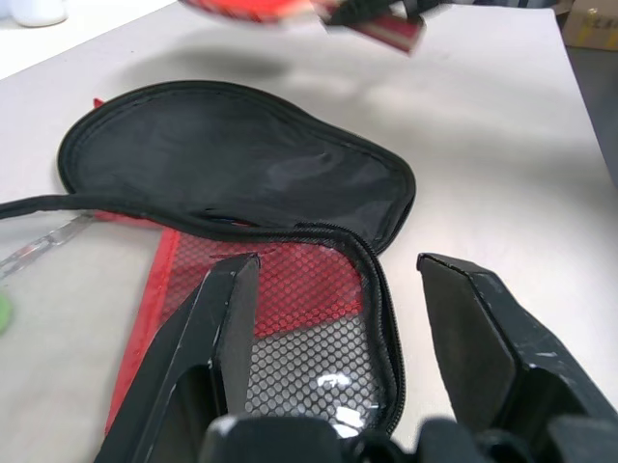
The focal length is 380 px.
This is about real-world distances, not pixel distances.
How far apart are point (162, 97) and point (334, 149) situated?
17.4 cm

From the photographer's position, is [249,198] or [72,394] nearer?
[72,394]

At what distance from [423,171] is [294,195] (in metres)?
0.100

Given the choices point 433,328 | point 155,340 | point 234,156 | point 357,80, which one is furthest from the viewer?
point 357,80

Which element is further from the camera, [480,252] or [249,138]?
[249,138]

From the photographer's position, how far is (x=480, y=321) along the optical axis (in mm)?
71

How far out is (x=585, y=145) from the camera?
311mm

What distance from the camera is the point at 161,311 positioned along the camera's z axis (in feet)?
0.610

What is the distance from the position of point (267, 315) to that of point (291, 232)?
47 mm

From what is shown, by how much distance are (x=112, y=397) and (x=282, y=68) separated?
0.356m

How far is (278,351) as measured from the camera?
0.576ft

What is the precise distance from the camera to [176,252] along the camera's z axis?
0.689ft

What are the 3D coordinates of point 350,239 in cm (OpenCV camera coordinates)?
(2.2, 0.4, 20.8)

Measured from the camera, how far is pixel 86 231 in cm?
23.5

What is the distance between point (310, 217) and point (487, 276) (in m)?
0.169

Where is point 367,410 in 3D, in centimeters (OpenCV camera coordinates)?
(2.4, 7.4, 15.8)

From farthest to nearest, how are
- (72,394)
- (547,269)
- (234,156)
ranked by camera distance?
1. (234,156)
2. (547,269)
3. (72,394)

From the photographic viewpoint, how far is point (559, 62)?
0.426 m

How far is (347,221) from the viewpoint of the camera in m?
0.240

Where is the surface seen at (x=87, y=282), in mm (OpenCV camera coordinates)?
(-123, 27, 210)

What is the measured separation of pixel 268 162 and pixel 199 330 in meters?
0.236

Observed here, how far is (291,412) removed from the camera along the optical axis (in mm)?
158

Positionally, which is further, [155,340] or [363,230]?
[363,230]
